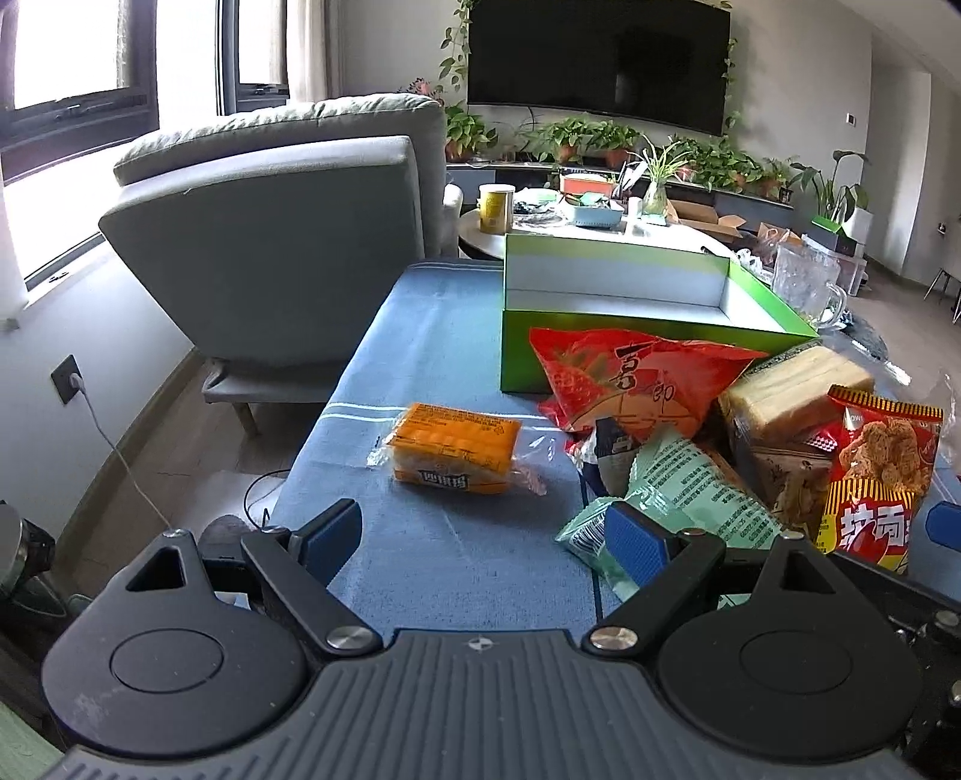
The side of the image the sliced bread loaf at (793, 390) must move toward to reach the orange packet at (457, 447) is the left.
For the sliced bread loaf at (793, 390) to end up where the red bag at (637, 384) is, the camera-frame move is 13.5 centimeters to the left, 0.2 centimeters up and 2.3 centimeters back.
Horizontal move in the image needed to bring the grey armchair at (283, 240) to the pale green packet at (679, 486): right.
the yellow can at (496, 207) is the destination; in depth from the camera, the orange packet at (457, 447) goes farther
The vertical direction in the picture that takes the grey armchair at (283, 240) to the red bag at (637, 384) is down.
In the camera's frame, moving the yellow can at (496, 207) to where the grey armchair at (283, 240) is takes 34.4 centimeters to the left, 22.3 centimeters down and 40.6 centimeters back.
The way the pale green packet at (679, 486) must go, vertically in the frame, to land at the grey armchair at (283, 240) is up.
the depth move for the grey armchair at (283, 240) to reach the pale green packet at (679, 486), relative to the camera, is closer
